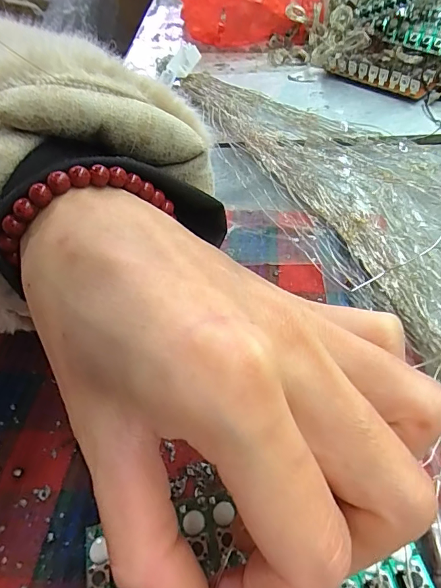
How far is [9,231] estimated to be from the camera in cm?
12.0

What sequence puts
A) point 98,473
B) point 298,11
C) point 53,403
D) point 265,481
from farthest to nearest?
1. point 298,11
2. point 53,403
3. point 98,473
4. point 265,481

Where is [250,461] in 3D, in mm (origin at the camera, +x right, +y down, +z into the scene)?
(6, 30, 80)

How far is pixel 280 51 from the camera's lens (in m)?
0.398

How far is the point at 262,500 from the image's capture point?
0.082 metres

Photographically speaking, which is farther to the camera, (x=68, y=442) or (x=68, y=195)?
(x=68, y=442)

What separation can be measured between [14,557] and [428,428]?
0.449 feet

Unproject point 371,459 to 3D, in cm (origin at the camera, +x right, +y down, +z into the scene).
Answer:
(3.1, 3.4, 9.0)

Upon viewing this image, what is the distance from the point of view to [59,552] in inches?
5.85

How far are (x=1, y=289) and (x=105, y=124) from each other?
0.067 m

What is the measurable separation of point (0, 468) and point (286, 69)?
0.383m

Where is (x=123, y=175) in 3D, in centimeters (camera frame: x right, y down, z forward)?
(-3.0, -3.7, 13.1)

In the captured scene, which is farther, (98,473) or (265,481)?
(98,473)

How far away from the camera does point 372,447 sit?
90 millimetres

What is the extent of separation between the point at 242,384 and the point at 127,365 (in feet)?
0.080

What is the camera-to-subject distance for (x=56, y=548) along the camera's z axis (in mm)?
149

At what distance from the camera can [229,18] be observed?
44.3 centimetres

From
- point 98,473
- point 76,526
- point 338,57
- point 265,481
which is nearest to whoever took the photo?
point 265,481

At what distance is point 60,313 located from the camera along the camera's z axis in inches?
4.07

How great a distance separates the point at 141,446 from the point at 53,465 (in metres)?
0.087

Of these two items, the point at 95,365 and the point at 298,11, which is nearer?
the point at 95,365

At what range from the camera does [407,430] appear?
0.099 metres
